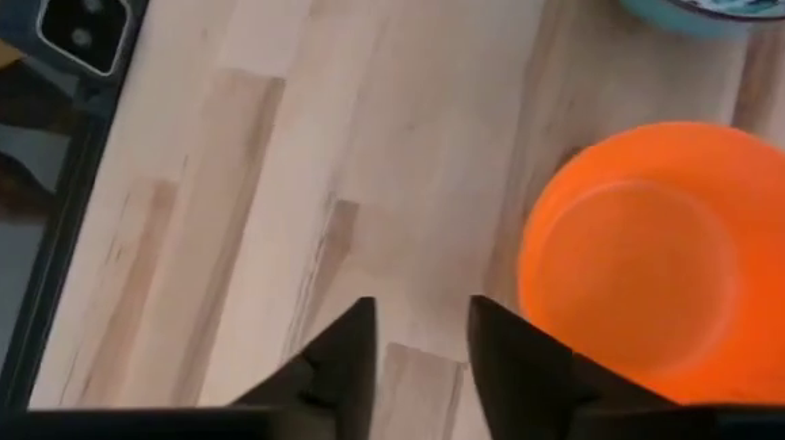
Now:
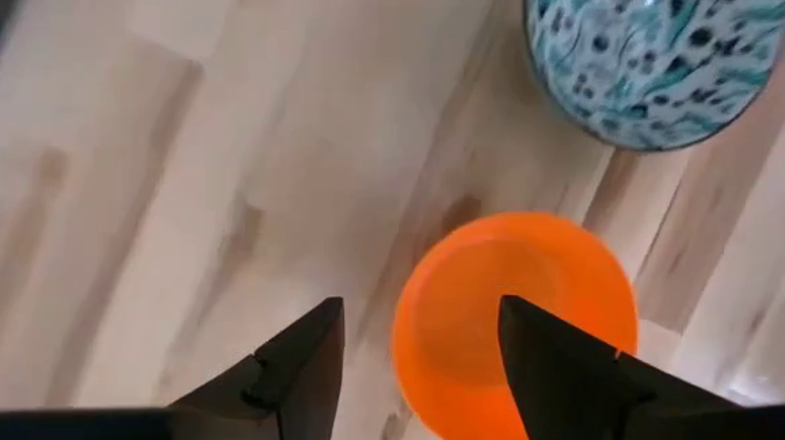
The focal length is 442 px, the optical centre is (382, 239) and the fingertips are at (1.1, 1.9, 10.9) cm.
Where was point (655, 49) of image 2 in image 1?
out of view
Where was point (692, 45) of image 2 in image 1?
out of view
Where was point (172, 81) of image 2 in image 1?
[257, 98]
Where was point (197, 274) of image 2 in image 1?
[298, 278]
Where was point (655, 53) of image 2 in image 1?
out of view
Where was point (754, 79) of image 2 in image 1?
out of view
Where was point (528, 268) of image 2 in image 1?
[667, 219]
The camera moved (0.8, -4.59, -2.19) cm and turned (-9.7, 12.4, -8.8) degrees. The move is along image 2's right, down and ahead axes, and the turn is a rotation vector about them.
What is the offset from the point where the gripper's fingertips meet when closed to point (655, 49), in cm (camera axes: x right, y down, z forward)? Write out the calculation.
Same point in image 1: out of view, so can't triangulate
Depth by eye ≈ 23.3 cm
Right of the camera ≈ 14.6 cm
Down from the camera ≈ -10.2 cm
From the fingertips = (right, down, depth) − fingertips = (14.6, -10.2, 23.3) − (1.1, 1.9, 10.9) = (13.5, -12.1, 12.4) cm
Between the fingers? no
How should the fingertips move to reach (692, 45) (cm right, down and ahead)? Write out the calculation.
Same point in image 1: out of view, so can't triangulate
Depth by eye ≈ 22.4 cm
Right of the camera ≈ 15.9 cm
Down from the camera ≈ -10.0 cm
From the fingertips = (right, down, depth) − fingertips = (15.9, -10.0, 22.4) − (1.1, 1.9, 10.9) = (14.8, -11.9, 11.5) cm
Between the fingers? no
